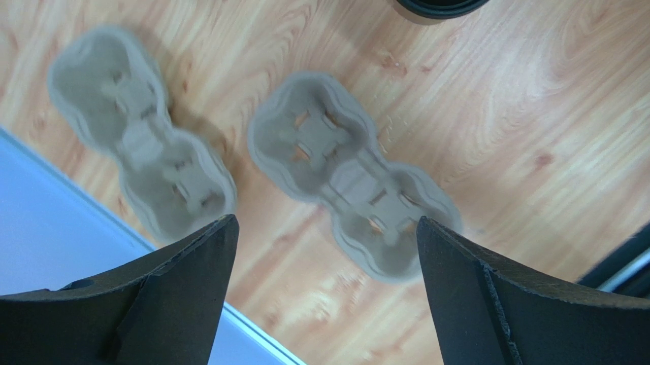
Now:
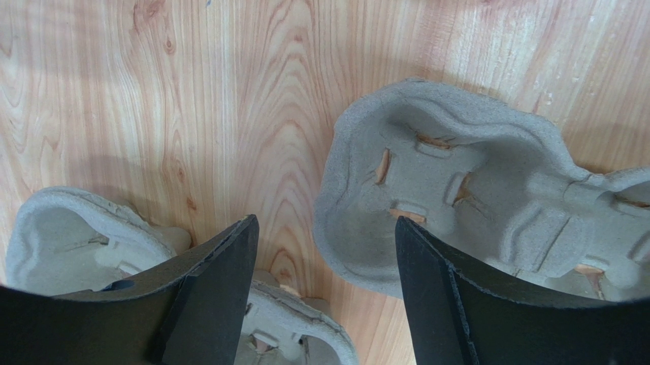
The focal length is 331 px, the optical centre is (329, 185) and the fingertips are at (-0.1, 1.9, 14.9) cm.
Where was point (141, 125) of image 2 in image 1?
[183, 27]
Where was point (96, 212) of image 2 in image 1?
[139, 53]
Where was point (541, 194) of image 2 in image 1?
[361, 158]
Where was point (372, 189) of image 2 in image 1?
[289, 128]
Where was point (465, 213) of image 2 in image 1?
[329, 162]
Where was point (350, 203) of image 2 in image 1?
[274, 119]
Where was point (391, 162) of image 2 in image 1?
[306, 118]
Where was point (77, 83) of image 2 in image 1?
out of view
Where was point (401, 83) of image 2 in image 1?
[325, 74]
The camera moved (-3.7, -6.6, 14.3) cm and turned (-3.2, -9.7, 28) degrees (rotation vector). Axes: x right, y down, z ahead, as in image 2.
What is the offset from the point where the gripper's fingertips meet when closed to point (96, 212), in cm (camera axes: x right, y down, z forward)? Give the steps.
Same point in image 1: (139, 53)
Lens distortion: small
Without the rotation = (139, 53) rotated by (3.2, 9.7, -28) degrees = (164, 130)
Parallax in y = 130 - 212 = -82 px
Pixels from centre = 130 - 185 = -55 px
Depth = (focal length × move down - pixels from centre × move ahead) / parallax = (331 × (-6.6) - (-55) × 14.3) / (-82) = (-2184.6 - (-786.5)) / (-82) = -1398.1 / (-82) = 17.0 cm
Right of the camera = (x - centre x) × depth / focal length = (96 - 329) × 17.0 / 331 = -12.0 cm
Down from the camera = (y - centre y) × depth / focal length = (212 - 185) × 17.0 / 331 = 1.4 cm
Offset = (right, down, depth) - fingertips = (-12.0, 1.4, 17.0) - (-0.1, 1.9, 14.9) = (-11.9, -0.5, 2.1) cm
Between the fingers? no
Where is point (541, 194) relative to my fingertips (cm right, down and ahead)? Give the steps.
Same point in image 1: (361, 158)
Lens distortion: small
Without the rotation = (361, 158) rotated by (3.2, 9.7, -28) degrees = (395, 113)
Parallax in x = 395 - 541 = -146 px
Pixels from centre = 395 - 329 = 66 px
Depth = (focal length × move right - pixels from centre × move ahead) / parallax = (331 × (-3.7) - 66 × 14.3) / (-146) = (-1224.7 - 943.8) / (-146) = -2168.5 / (-146) = 14.9 cm
Right of the camera = (x - centre x) × depth / focal length = (541 - 329) × 14.9 / 331 = 9.5 cm
Down from the camera = (y - centre y) × depth / focal length = (194 - 185) × 14.9 / 331 = 0.4 cm
Offset = (right, down, depth) - fingertips = (9.5, 0.4, 14.9) - (-0.1, 1.9, 14.9) = (9.6, -1.5, 0.0) cm
Between the fingers? no
